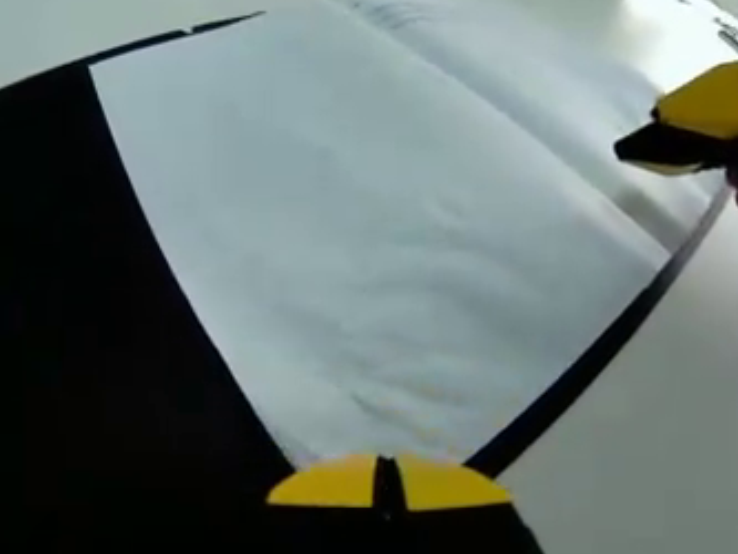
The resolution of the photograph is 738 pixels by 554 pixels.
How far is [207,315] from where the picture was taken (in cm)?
14.8

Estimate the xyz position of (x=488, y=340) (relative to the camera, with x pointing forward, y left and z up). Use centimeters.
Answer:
(15.5, -4.1, -2.2)

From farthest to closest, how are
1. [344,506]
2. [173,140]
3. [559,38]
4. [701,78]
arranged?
1. [559,38]
2. [173,140]
3. [701,78]
4. [344,506]

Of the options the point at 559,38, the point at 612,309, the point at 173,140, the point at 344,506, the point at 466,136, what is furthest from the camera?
the point at 559,38

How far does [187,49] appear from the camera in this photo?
0.838ft

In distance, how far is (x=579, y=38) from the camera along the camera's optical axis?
1.275ft

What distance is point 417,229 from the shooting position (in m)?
0.182

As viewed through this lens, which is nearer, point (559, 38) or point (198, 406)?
point (198, 406)

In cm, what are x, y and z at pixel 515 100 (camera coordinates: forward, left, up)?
(25.4, -8.7, 10.4)

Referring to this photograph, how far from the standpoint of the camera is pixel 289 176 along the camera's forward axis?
0.192 meters

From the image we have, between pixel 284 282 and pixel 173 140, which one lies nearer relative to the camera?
pixel 284 282

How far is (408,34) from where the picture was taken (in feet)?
0.949

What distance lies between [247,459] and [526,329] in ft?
0.339

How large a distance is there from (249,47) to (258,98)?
0.064m

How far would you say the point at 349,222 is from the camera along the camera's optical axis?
180mm

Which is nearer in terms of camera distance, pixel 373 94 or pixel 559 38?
pixel 373 94

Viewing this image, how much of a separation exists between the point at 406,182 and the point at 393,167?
11mm

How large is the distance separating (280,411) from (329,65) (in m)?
0.202

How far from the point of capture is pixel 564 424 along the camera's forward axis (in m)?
0.143

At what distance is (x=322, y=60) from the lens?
10.07 inches

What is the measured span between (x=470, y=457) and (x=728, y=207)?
26.2cm

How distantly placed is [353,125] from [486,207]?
0.253 feet

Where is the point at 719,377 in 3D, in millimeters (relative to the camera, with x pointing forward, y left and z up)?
(161, -153, -48)
